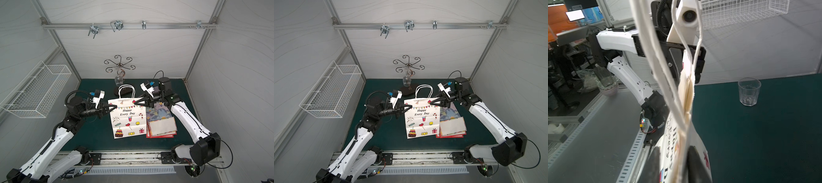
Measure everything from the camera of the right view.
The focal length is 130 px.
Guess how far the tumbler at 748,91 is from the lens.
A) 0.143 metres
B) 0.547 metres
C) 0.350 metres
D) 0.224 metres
B

